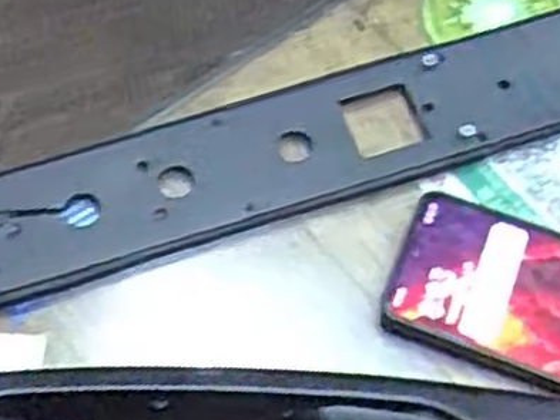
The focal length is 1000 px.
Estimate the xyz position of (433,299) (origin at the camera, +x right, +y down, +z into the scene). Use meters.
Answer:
(0.076, 0.045, 0.499)

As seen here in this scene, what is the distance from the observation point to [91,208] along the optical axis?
0.529 meters

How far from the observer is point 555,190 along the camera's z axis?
0.563 meters

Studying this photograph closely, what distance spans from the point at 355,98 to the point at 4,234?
21.0cm

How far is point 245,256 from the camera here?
1.716ft

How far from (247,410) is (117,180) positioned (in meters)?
0.165

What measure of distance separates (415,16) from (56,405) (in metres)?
0.339

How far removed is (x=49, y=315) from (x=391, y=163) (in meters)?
0.201

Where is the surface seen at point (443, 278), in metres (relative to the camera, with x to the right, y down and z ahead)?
(0.082, 0.034, 0.505)

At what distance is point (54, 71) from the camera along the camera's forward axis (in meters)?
1.674

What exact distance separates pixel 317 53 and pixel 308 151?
0.250 ft

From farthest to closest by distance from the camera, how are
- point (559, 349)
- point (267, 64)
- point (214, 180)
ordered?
1. point (267, 64)
2. point (214, 180)
3. point (559, 349)

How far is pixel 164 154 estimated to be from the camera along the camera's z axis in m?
0.545

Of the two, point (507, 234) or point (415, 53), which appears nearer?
point (507, 234)

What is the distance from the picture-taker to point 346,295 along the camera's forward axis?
0.517m

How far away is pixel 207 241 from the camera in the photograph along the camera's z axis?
0.522 metres

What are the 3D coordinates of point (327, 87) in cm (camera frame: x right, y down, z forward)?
(2.7, -7.0, 57.7)

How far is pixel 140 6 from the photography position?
191.7 cm

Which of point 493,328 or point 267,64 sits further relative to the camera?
point 267,64

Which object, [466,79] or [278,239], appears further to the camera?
[466,79]

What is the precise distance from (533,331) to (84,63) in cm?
130.9

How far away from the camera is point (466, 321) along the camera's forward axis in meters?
0.495

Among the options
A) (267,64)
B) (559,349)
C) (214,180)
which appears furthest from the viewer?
(267,64)
